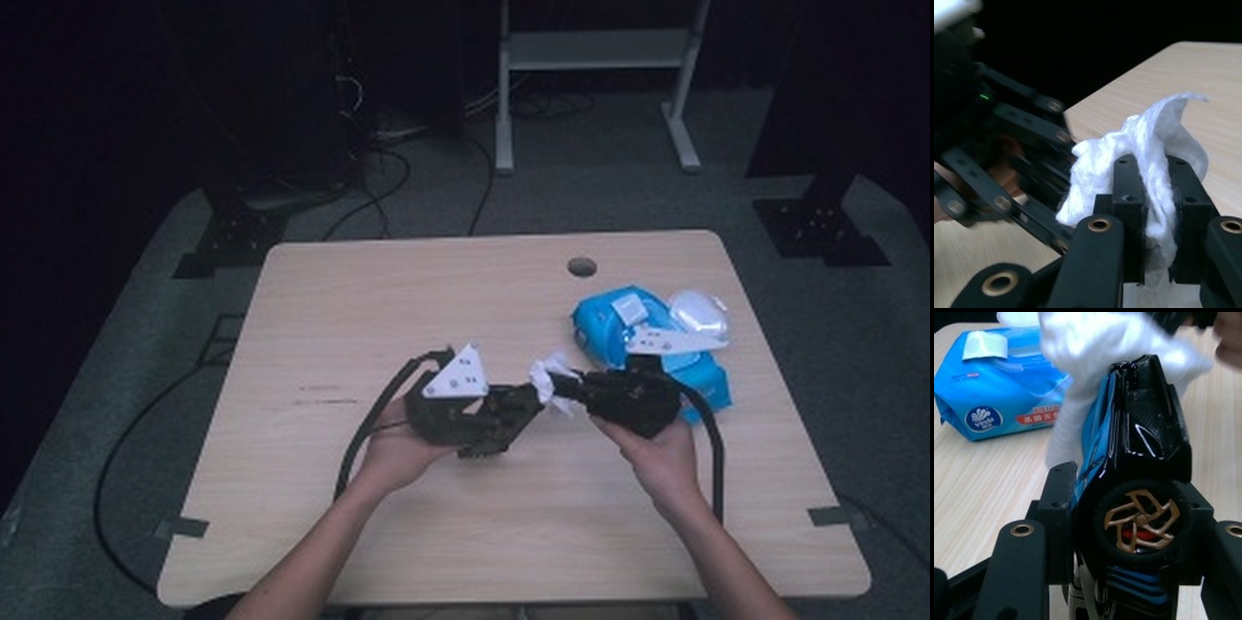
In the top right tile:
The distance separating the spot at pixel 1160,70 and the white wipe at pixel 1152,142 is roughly 49.5 cm.
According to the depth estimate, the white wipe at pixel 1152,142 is 9.5 cm from the camera.
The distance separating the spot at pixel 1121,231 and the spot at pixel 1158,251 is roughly 2.0 cm.
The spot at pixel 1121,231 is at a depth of 6.5 cm.
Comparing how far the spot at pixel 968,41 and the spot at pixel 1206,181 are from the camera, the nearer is the spot at pixel 968,41.
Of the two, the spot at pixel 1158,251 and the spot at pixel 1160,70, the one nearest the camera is the spot at pixel 1158,251.
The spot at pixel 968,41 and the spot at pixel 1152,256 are 13.3 cm apart.
